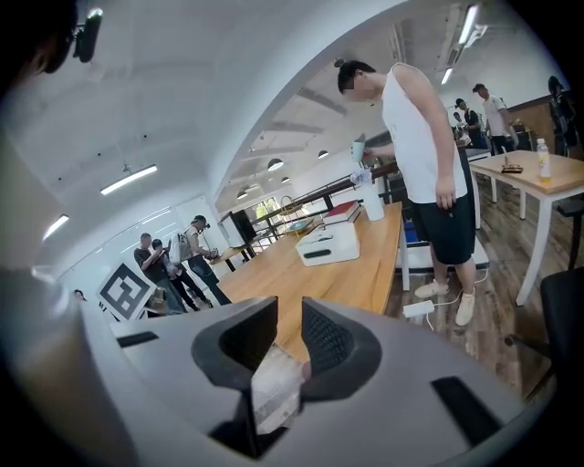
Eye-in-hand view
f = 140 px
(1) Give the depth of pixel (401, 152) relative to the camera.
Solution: About 0.50 m
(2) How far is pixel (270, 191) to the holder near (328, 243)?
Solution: About 6.38 m
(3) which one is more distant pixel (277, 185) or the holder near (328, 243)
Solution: Pixel (277, 185)
